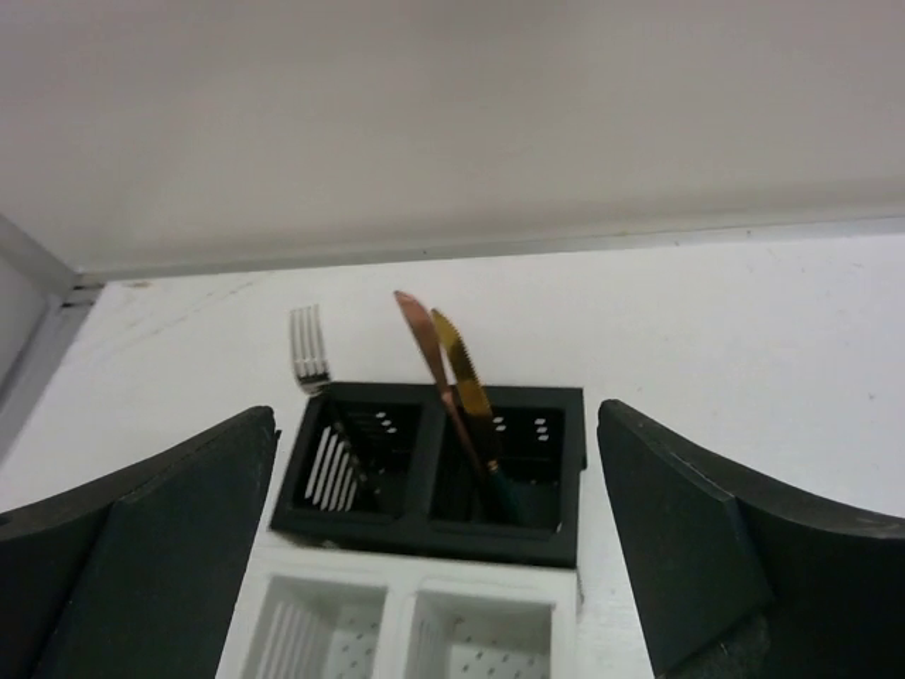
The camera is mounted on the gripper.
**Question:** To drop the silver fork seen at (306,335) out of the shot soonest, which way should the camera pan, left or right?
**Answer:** Right.

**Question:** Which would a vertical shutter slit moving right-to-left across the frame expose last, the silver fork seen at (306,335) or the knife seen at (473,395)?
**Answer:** The silver fork.

